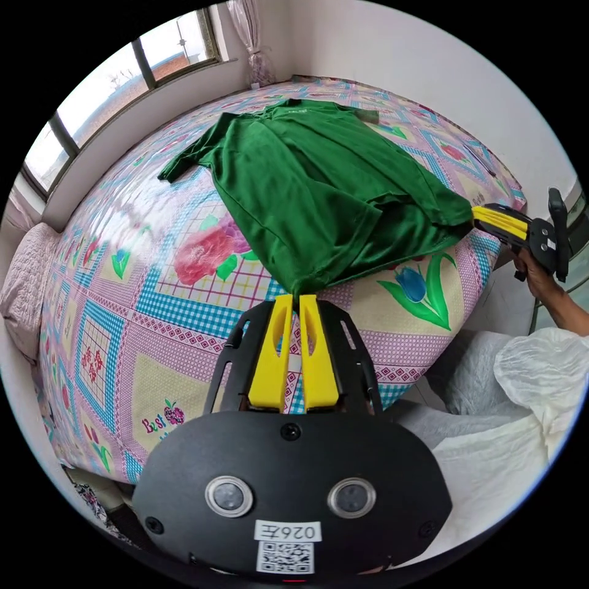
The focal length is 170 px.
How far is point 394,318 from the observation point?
19.2cm

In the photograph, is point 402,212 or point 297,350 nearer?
point 297,350

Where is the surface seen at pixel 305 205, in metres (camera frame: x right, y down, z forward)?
(0.013, -0.135, 0.228)

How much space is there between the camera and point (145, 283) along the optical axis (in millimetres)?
224

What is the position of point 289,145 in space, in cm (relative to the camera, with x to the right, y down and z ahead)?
(-1.5, -31.9, 27.2)

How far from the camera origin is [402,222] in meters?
0.223

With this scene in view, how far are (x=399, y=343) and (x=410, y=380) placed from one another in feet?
0.158

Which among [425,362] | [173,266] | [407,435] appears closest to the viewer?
[407,435]

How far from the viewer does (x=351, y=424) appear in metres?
0.047

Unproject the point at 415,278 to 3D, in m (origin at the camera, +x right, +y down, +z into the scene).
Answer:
(0.163, -0.028, 0.203)

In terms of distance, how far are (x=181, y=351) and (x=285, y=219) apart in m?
0.228

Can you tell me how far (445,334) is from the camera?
179mm

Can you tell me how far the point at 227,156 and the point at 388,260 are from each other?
1.273 feet

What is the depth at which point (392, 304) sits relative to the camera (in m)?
0.196

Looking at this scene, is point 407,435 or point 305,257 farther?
point 305,257

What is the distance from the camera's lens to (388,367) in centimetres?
17.5

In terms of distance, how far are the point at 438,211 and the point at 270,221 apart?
291 millimetres

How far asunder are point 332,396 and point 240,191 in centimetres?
30.3

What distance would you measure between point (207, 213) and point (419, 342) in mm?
373

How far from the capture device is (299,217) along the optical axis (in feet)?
0.737

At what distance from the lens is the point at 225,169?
0.267 meters

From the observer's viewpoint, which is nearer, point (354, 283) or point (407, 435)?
point (407, 435)

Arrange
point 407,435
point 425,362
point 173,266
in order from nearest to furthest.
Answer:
point 407,435 < point 425,362 < point 173,266
